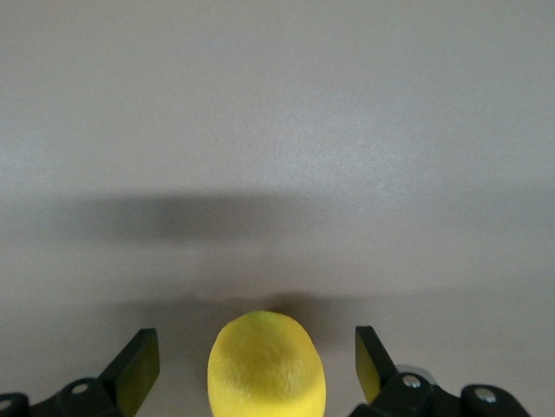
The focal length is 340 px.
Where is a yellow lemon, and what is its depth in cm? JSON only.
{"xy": [266, 369], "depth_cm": 15.9}
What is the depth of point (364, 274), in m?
0.22
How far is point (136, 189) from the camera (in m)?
0.21
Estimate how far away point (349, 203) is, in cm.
21.4
